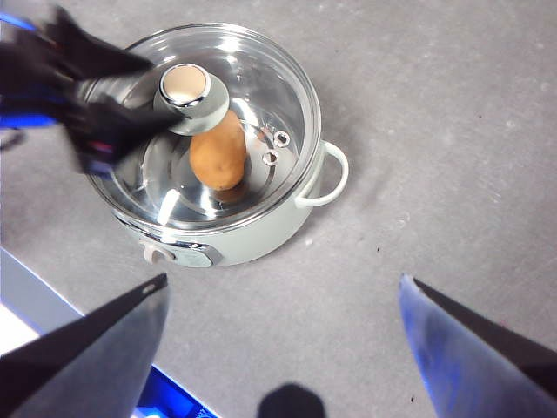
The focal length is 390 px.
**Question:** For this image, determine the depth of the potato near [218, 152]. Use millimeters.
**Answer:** That's 421 millimetres.

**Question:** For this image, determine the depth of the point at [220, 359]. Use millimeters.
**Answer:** That's 446 millimetres.

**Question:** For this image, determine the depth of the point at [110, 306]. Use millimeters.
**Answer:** That's 101 millimetres.

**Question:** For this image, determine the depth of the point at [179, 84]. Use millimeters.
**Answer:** That's 345 millimetres.

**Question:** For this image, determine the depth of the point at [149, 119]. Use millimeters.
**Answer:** That's 348 millimetres.

